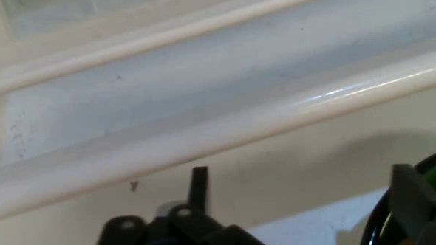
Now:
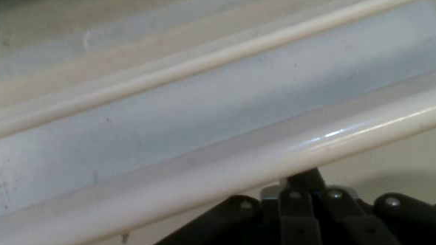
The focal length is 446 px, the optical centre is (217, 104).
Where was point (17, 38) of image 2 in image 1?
out of view
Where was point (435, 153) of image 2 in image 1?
[433, 115]
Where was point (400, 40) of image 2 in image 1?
[406, 6]
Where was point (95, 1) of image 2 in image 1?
out of view
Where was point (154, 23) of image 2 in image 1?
out of view
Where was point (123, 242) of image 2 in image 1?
[132, 190]
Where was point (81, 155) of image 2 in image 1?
[93, 110]
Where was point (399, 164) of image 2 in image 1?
[398, 125]
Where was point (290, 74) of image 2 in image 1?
[296, 38]
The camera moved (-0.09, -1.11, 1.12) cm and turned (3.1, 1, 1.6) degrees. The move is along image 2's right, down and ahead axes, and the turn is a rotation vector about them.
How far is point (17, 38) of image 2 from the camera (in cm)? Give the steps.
In image 1: out of view, so can't triangulate
Depth ≈ 35.0 cm
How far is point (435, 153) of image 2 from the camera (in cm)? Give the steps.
In image 1: (433, 115)
Lens distortion: small
Corrected for the turn = (433, 115) rotated by (-3.1, -1, -1.6) degrees = (425, 133)
Parallax in y = 133 - 153 = -20 px
Pixels from centre = 133 - 104 = 29 px
Depth = (focal length · move down - pixels from centre · move ahead) / parallax = (446 · (-1.11) - 29 · 1.12) / (-20) = (-495.06 - 32.48) / (-20) = -527.54 / (-20) = 26.4 cm
